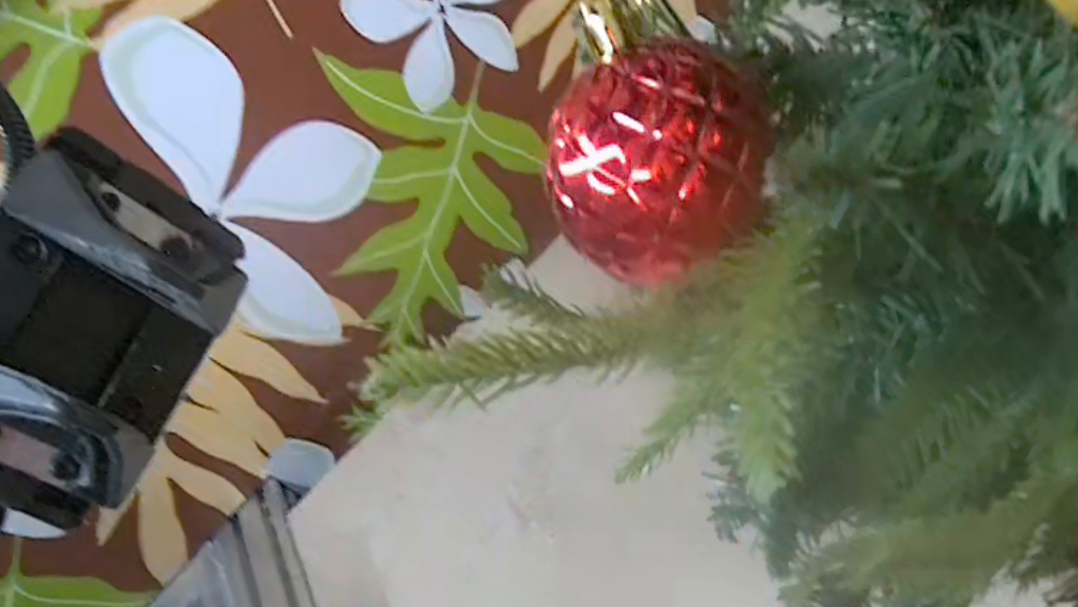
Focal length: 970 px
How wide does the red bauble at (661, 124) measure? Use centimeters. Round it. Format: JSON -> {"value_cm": 5}
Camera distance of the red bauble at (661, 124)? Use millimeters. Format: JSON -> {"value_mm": 213}
